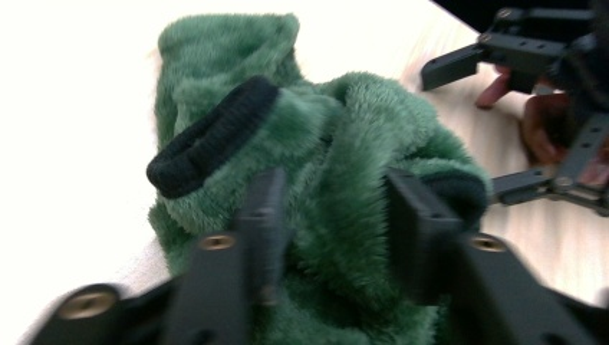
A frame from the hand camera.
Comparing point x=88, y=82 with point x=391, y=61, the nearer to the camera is point x=88, y=82.
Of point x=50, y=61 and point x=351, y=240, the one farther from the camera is point x=50, y=61.
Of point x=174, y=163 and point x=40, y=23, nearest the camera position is point x=174, y=163.
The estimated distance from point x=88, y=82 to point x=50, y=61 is 2.0 cm.
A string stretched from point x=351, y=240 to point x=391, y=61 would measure 19.4 cm.
